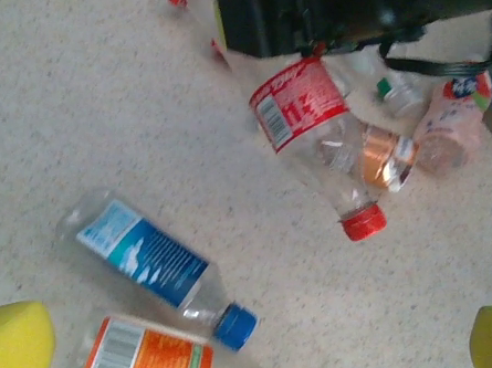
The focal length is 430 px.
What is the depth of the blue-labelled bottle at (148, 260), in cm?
32.4
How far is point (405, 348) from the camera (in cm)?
38.1
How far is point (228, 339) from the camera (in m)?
0.31
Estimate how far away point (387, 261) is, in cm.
42.6
